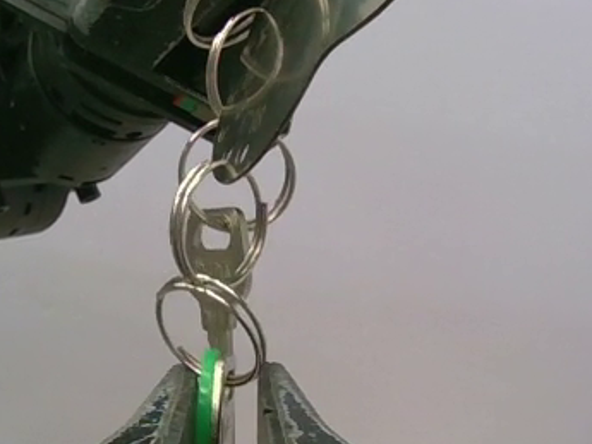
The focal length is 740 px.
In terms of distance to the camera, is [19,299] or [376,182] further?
[376,182]

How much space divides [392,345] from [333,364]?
0.215 feet

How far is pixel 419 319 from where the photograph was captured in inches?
30.91

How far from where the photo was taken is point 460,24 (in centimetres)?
72.1

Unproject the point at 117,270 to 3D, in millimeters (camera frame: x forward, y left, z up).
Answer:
(691, 169, -46)

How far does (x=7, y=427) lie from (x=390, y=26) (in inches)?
20.84

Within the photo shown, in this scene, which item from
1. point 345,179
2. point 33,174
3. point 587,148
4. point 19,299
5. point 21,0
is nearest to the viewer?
point 21,0

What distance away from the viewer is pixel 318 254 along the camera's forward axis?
0.739m

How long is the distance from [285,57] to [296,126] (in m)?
0.567

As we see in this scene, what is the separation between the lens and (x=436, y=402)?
815 millimetres

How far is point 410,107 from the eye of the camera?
28.66 inches

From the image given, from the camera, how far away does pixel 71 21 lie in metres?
0.171

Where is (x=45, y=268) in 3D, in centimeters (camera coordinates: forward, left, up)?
(67.4, 23.3, -4.3)

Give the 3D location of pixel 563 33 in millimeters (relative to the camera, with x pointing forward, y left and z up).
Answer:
(751, -258, 182)

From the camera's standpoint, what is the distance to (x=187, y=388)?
0.410 ft

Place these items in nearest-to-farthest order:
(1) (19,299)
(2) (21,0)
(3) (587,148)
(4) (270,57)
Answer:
(4) (270,57), (2) (21,0), (1) (19,299), (3) (587,148)

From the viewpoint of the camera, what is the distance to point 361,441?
0.802 m

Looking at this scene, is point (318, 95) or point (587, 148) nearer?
point (318, 95)

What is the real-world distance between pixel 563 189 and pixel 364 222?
21.8 centimetres

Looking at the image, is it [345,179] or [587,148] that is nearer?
[345,179]

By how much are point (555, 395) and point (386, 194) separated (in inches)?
12.77

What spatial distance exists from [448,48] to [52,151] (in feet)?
1.737

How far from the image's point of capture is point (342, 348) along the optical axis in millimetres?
770
